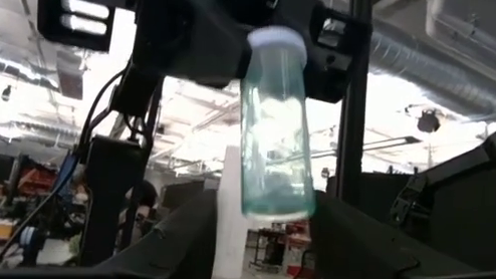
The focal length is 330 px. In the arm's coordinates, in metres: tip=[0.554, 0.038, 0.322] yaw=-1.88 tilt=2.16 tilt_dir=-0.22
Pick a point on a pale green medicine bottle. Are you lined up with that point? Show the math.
Pale green medicine bottle: pixel (276, 136)
Where the gripper would land if lowered vertically: (269, 205)
Gap right in the image: about 0.000 m
Gap up in the image: about -0.003 m
Image right, in the arm's axes = (cos(yaw), sin(yaw)) = (cos(-1.88), sin(-1.88)) = (-0.304, -0.953)
Image up, in the arm's axes = (-sin(yaw), cos(yaw)) = (0.953, -0.304)
Move = gap right * image right + gap up * image up = 0.000 * (-0.304, -0.953) + (-0.003) * (0.953, -0.304) = (-0.003, 0.001) m
Target = tip + move = (0.554, 0.038) + (-0.003, 0.001) = (0.551, 0.039) m
Length of the move = sqrt((-0.003)^2 + 0.001^2) = 0.003 m
Lined up (within 0.02 m)? 0.003 < 0.02, so yes
